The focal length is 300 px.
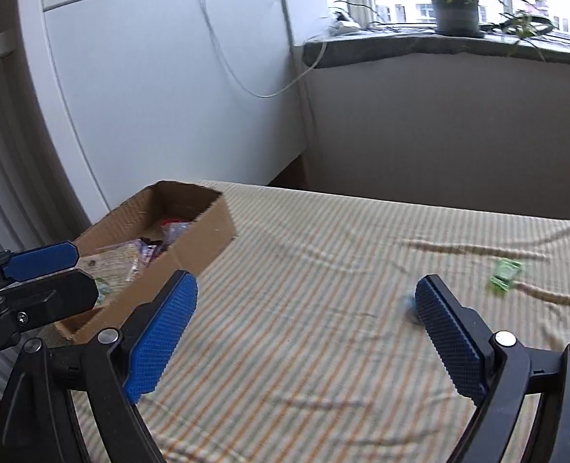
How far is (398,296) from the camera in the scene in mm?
267

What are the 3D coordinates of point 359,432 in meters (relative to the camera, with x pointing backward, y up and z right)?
(-0.175, -0.148, 0.050)

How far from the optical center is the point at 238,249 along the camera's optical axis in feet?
1.220

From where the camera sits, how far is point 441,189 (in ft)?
2.410

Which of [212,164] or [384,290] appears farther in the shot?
[212,164]

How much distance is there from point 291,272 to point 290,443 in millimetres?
183

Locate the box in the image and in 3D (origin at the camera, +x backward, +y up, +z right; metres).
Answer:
(206, 237), at (-0.340, -0.008, -0.092)

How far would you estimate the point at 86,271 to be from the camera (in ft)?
0.947

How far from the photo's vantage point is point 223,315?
29.1 cm

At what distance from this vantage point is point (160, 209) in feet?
1.503

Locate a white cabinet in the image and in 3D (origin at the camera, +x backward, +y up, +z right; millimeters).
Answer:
(158, 59), at (-414, 286, -224)

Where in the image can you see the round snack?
[411, 310]

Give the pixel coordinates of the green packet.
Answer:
(506,276)

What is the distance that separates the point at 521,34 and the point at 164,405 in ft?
2.705

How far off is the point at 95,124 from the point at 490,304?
543 millimetres

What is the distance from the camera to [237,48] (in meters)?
0.559

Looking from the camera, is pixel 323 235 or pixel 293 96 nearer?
pixel 323 235

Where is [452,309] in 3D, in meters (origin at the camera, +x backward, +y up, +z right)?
(-0.083, -0.027, 0.053)

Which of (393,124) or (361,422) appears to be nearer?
(361,422)

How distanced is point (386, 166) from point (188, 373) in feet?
2.404

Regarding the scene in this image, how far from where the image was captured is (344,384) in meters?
0.210
